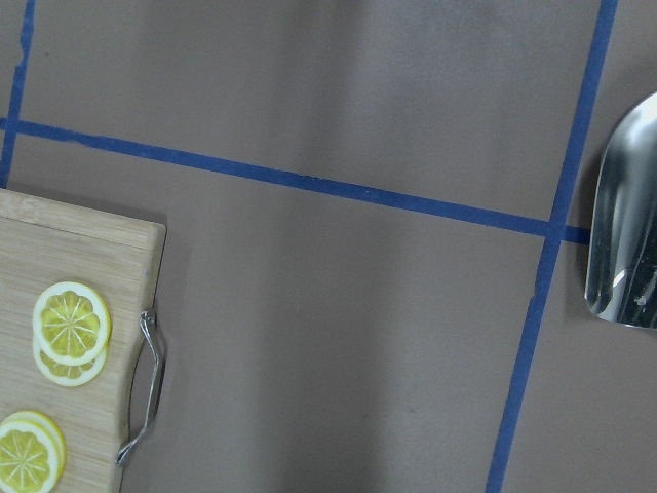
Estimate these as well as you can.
<question>Judging from the image, how far is the surface at [479, 444] from the surface at [197, 240] in inches?</question>
<answer>9</answer>
<question>If I'm looking through this camera, how far away is the surface at [547, 293] in inches?</question>
<answer>12</answer>
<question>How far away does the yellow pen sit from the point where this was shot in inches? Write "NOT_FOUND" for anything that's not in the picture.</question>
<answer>NOT_FOUND</answer>
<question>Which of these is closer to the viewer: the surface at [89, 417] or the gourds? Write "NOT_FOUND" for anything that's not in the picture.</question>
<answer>NOT_FOUND</answer>
<question>Range to the metal scoop in inches? Write "NOT_FOUND" for anything that's not in the picture.</question>
<answer>11</answer>
